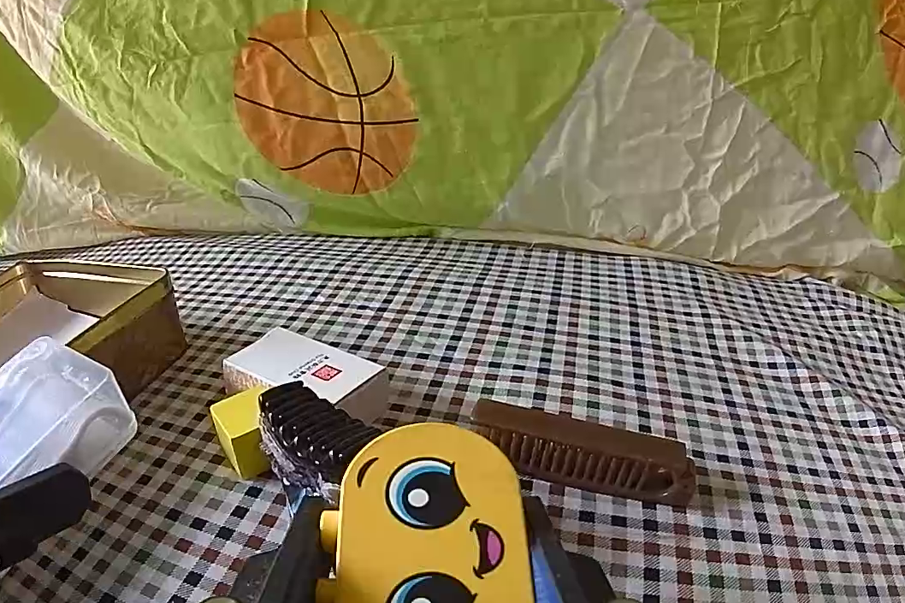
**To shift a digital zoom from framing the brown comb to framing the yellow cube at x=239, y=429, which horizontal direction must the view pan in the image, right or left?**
left

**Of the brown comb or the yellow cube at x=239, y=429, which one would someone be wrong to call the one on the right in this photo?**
the yellow cube

